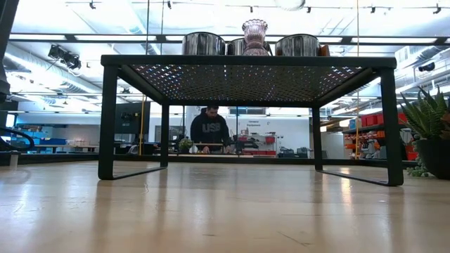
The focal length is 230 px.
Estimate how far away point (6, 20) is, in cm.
40.8
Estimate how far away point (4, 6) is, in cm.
39.7
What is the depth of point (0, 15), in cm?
39.2
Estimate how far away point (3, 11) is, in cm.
39.5
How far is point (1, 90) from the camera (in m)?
0.40
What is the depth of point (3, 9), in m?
0.40
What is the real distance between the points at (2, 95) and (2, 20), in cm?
13.1
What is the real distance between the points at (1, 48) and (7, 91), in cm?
7.4
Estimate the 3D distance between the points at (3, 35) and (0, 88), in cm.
9.5
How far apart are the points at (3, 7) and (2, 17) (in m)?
0.02
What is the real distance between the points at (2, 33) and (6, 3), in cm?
5.2
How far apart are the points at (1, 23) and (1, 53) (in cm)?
5.2
